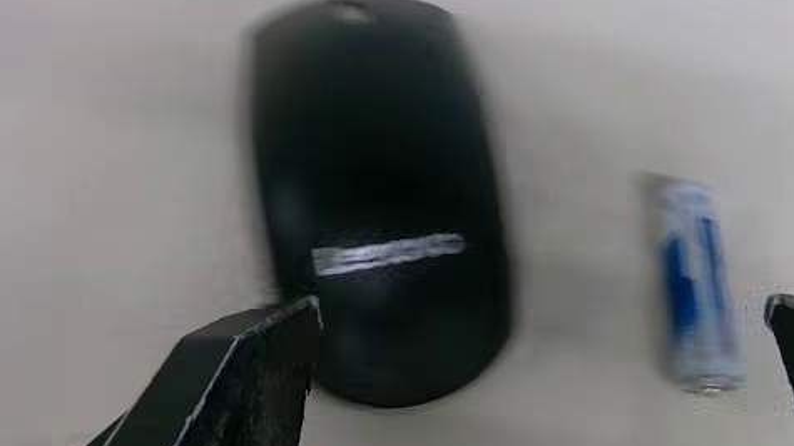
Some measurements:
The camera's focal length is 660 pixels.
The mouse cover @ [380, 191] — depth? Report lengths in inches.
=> 5.3 inches
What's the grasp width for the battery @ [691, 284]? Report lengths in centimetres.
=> 1.6 centimetres
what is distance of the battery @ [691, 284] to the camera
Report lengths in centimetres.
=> 15.6 centimetres
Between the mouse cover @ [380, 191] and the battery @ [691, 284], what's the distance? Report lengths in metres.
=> 0.076 metres
